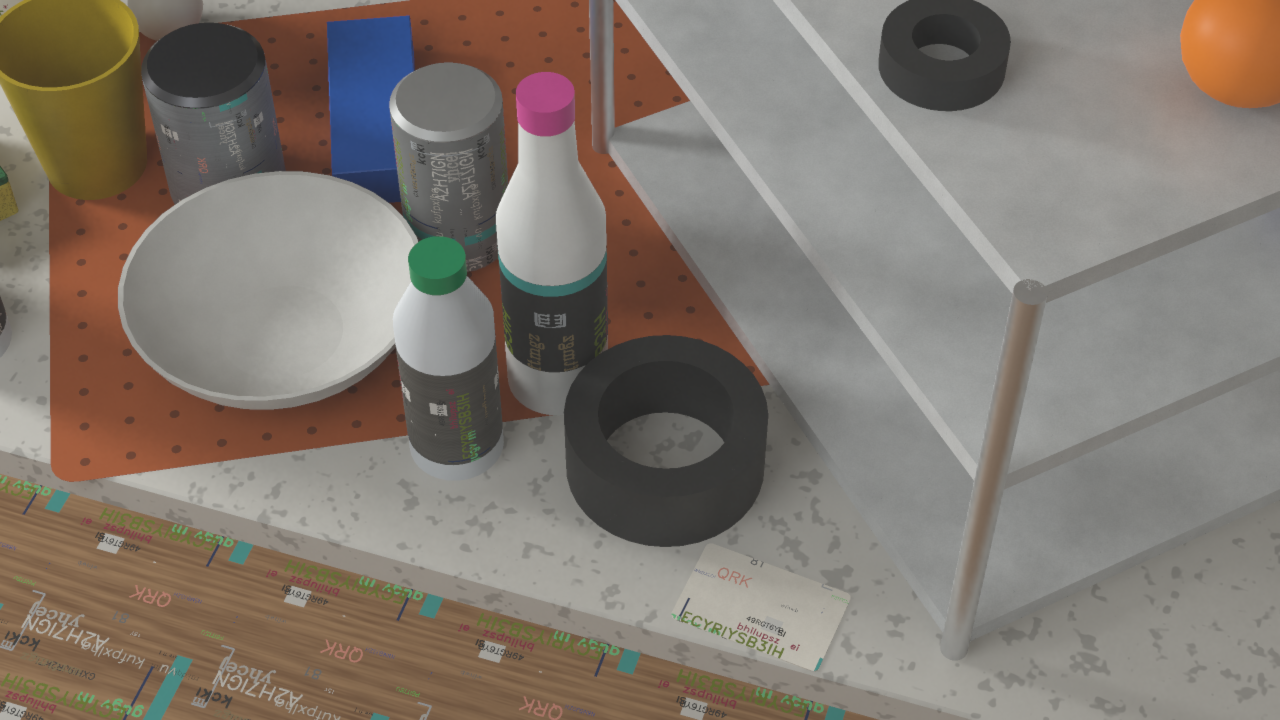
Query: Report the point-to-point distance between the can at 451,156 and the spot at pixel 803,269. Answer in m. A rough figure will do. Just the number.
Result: 0.2
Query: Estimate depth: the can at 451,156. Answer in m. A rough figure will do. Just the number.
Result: 1.2
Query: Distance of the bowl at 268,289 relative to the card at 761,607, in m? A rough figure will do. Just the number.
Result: 0.4
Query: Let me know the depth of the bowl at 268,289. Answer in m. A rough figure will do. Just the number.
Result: 1.3
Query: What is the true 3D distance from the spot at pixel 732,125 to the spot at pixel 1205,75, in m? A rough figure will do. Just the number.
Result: 0.3
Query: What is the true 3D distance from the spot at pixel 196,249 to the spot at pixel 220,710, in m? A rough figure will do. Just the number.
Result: 1.0
